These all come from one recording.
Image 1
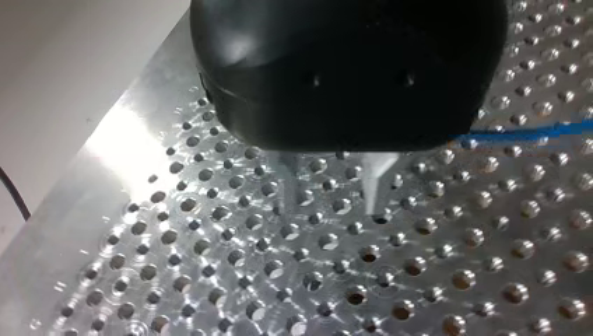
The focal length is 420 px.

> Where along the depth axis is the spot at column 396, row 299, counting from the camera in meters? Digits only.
0.179
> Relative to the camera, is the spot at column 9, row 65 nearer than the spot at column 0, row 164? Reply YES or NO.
NO
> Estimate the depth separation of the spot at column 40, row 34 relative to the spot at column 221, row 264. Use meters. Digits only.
1.440
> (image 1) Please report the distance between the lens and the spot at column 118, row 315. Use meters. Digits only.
0.201
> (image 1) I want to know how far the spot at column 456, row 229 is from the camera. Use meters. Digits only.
0.191
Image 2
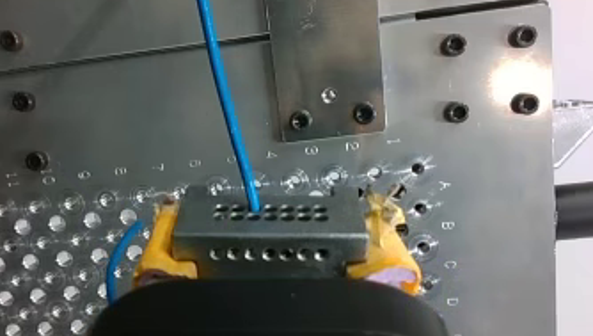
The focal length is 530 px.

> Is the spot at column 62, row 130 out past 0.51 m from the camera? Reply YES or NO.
NO
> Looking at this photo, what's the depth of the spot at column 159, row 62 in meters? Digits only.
0.263
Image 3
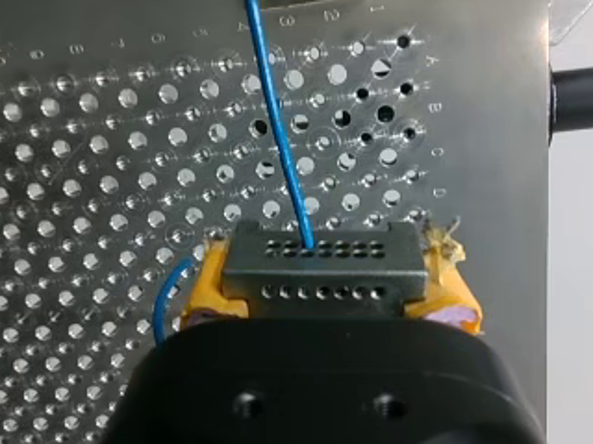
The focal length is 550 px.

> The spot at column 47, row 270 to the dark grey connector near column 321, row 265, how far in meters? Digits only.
0.237
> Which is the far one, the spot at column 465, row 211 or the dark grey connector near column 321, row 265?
spot at column 465, row 211
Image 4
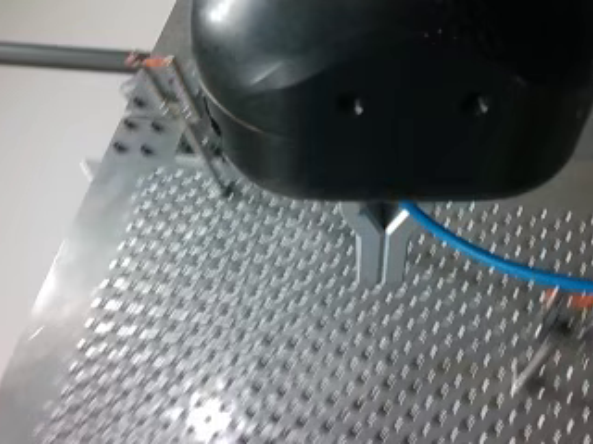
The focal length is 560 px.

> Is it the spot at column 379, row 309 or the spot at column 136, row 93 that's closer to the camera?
spot at column 379, row 309
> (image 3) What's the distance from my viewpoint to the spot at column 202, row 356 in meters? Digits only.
0.083
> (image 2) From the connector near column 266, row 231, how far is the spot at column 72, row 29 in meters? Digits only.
0.198
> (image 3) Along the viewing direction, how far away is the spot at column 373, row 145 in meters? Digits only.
0.263
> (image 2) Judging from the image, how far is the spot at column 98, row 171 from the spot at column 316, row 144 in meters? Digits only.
0.115
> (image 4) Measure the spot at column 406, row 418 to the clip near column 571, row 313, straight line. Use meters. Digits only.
0.154
